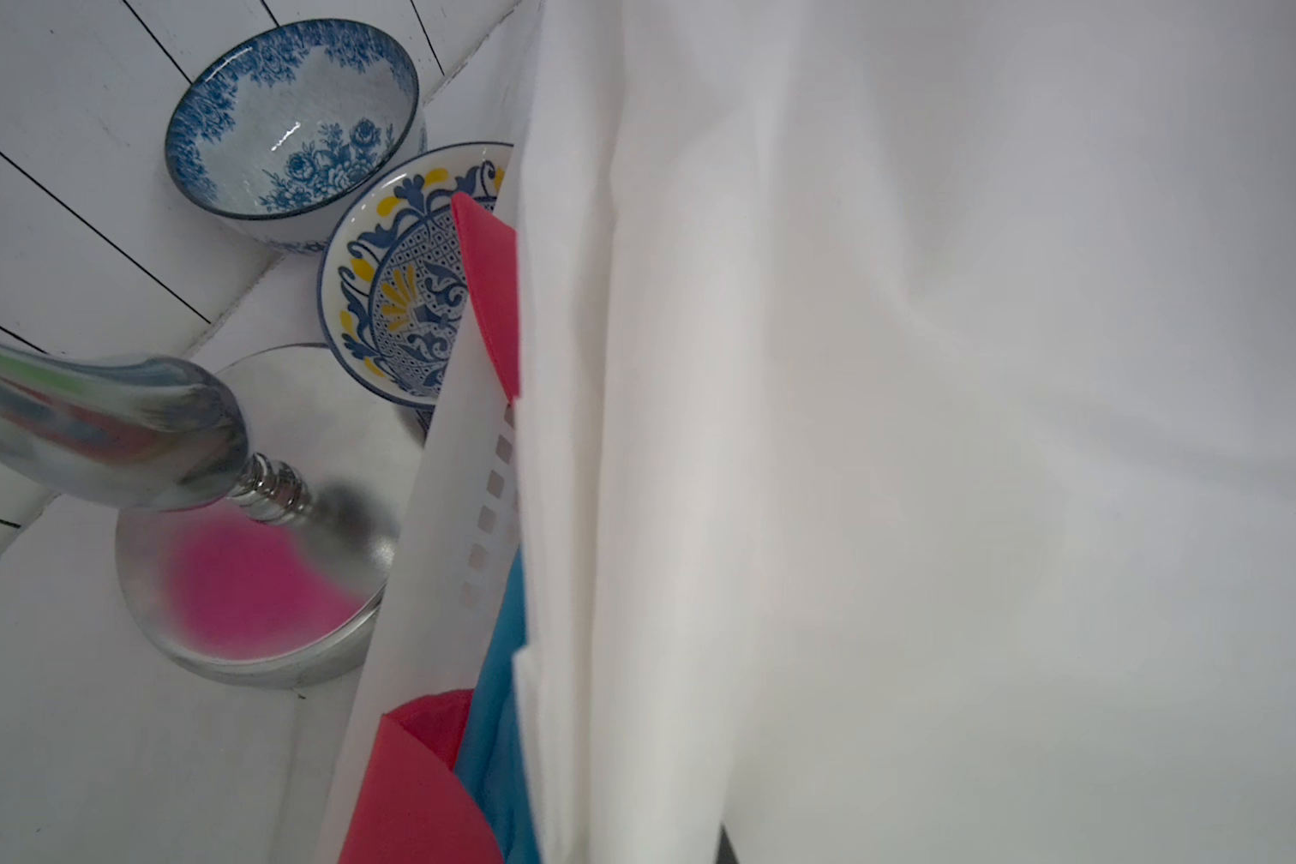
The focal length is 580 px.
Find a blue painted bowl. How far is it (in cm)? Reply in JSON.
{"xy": [392, 269], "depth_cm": 25.9}
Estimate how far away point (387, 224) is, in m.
0.258
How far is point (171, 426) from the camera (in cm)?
17.5
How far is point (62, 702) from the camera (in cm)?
25.5
